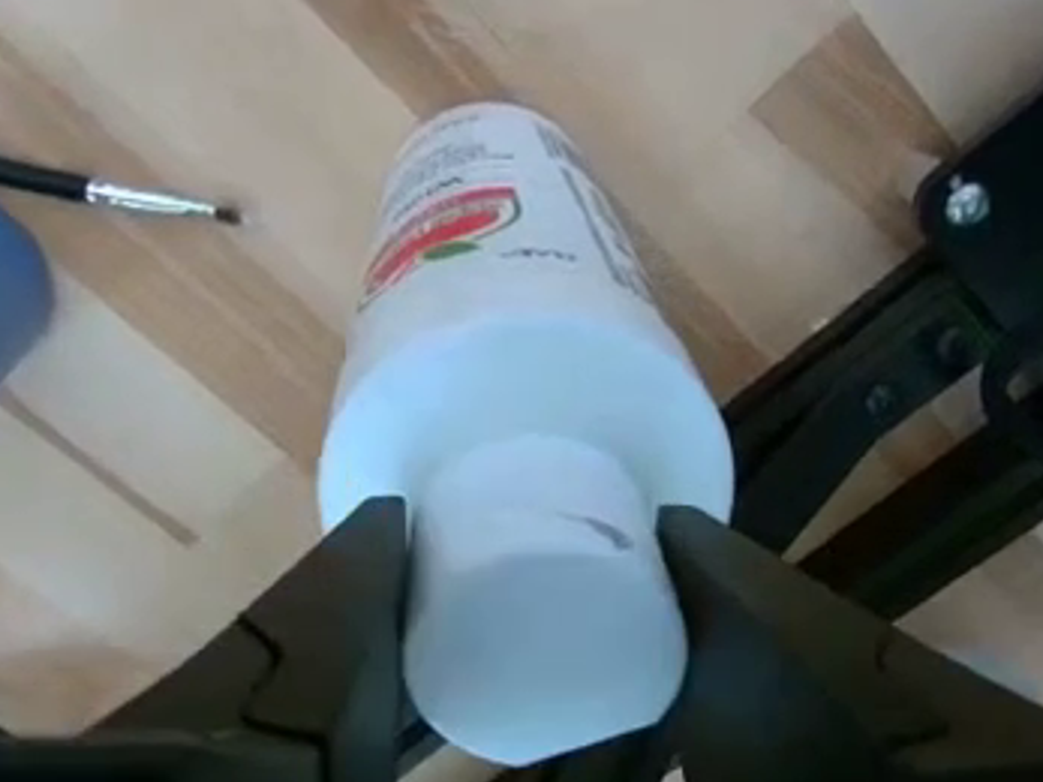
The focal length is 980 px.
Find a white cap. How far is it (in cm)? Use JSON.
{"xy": [545, 648], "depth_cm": 9.0}
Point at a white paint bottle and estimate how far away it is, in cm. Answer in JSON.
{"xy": [524, 407], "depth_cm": 10.8}
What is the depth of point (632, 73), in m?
0.226
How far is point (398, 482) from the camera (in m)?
0.112
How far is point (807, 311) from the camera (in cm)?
25.3
